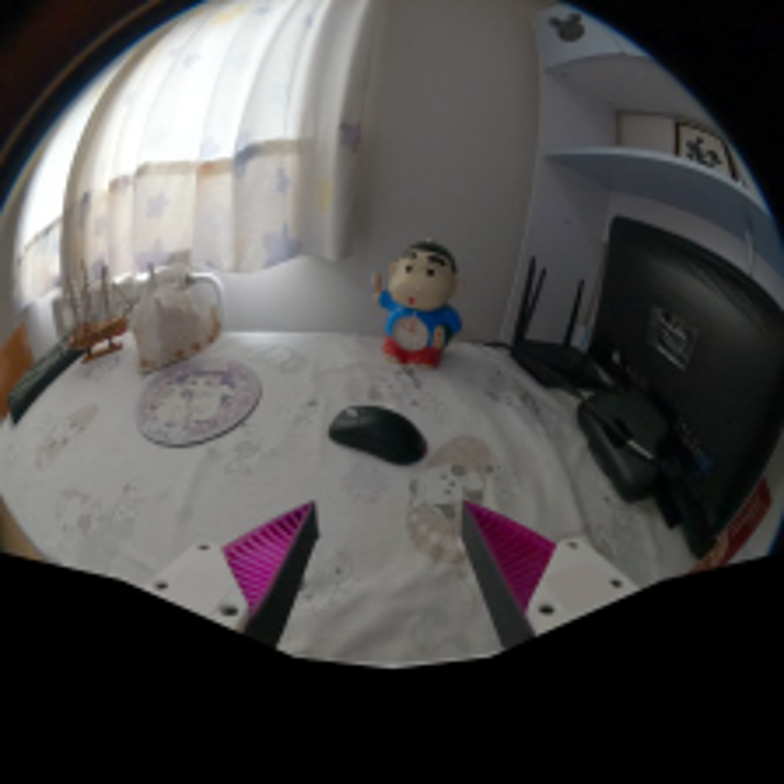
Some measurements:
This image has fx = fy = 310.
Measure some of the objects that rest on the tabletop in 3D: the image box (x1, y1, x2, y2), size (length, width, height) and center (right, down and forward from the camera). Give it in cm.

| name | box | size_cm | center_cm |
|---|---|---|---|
| black computer mouse | [329, 406, 427, 466] | [11.8, 4.7, 3.4] | [-1.6, 5.4, 37.9] |

